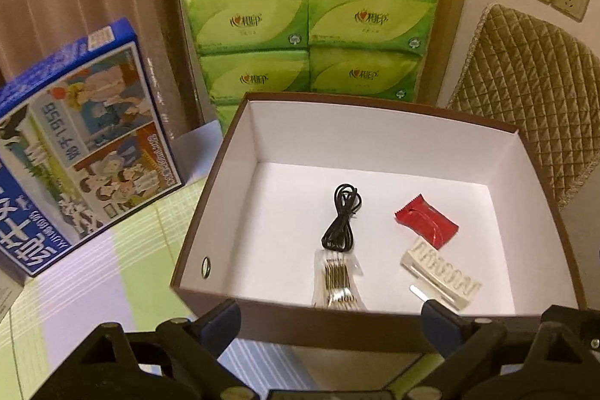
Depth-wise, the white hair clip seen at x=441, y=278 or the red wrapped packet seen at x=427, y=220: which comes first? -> white hair clip
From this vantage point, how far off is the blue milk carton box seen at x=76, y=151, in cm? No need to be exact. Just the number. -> 26
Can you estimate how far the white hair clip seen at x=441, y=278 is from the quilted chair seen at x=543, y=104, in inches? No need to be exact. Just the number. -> 23
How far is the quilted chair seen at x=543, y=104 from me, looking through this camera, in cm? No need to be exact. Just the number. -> 59
